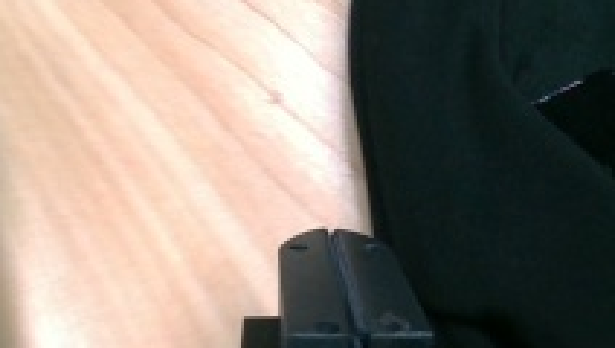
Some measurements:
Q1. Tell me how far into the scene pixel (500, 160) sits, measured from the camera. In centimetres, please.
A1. approx. 12.2 centimetres

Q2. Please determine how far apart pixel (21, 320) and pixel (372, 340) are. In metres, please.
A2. approx. 0.088 metres

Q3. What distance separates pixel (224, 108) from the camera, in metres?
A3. approx. 0.156 metres

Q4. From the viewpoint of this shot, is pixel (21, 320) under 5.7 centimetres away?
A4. no

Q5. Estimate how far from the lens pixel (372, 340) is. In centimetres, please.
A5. approx. 7.3 centimetres

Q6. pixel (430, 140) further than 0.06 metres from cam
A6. yes

